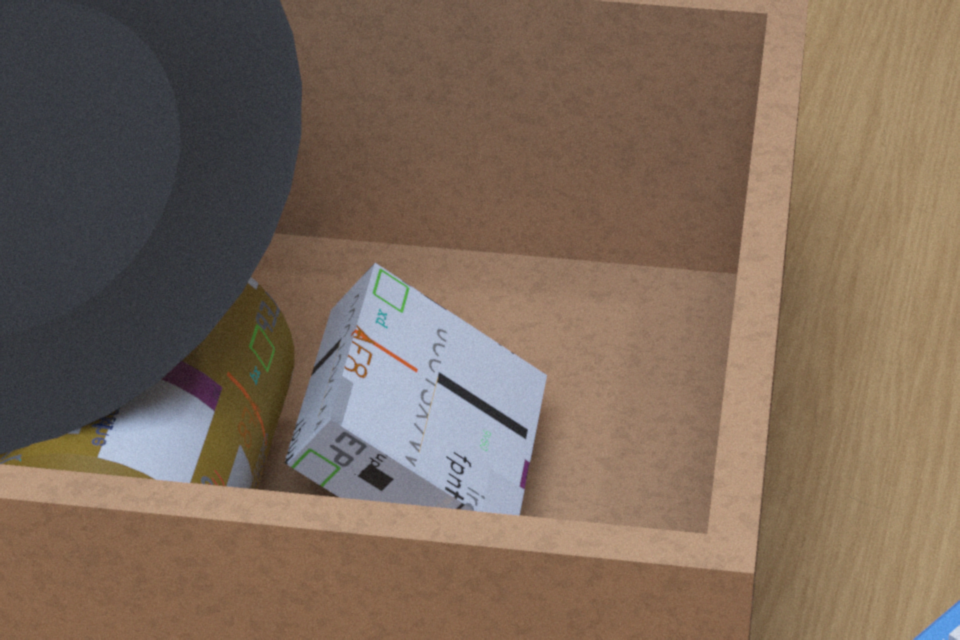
Query: In this picture, how far from the camera is the box @ (415, 405) (inches)? Round it. Answer in JSON.
Result: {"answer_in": 35}
Query: In this picture, how far from the camera is the spot at (791, 166) (inches)? Round it. Answer in JSON.
Result: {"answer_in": 35}
Query: In this picture, how far from the camera is the spot at (780, 471) (inches)? Round it. Answer in JSON.
Result: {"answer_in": 37}
Query: In this picture, how far from the camera is the spot at (377, 256) (inches)? Round it. Answer in JSON.
Result: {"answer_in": 41}
Query: In this picture, how far from the camera is the spot at (242, 131) (inches)? Round it. Answer in JSON.
Result: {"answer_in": 34}
Query: In this picture, how far from the camera is the spot at (523, 89) (inches)? Round it. Answer in JSON.
Result: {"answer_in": 39}
Query: distance camera the spot at (519, 518)
Measure in inches. Round it. Answer in JSON.
Result: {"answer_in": 30}
Query: What depth does the camera see the spot at (501, 628) at (inches)? Round it. Answer in JSON.
Result: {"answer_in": 30}
